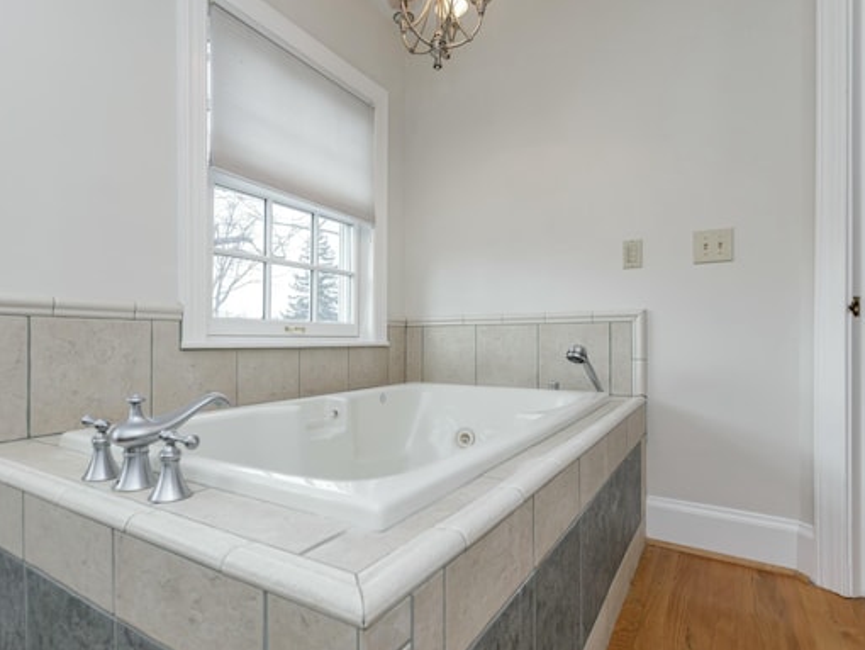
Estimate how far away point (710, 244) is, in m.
1.75
